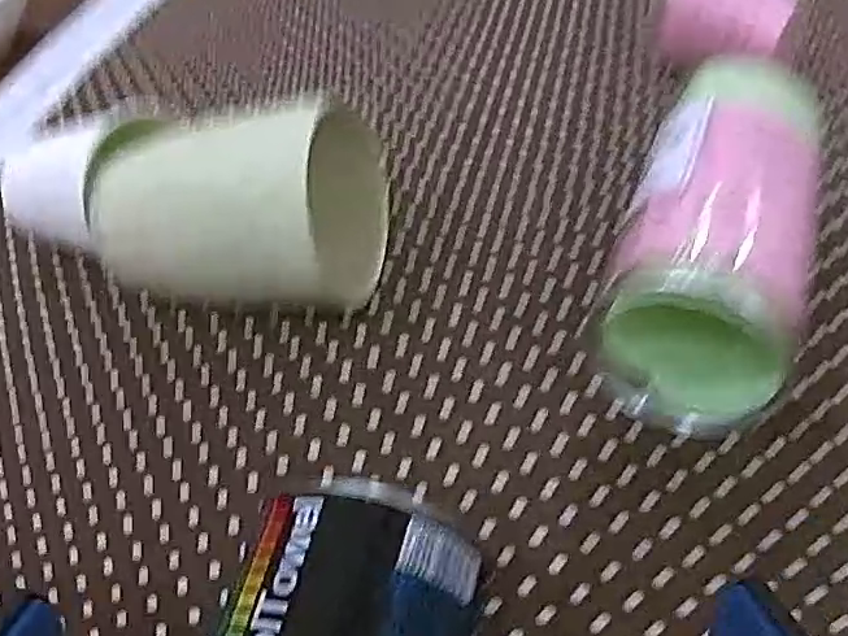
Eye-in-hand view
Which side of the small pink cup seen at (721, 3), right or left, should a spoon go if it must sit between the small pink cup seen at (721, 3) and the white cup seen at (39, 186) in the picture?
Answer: Left
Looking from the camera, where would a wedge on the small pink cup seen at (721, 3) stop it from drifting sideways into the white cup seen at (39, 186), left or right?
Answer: Left
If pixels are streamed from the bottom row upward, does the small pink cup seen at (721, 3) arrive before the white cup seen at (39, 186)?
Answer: No
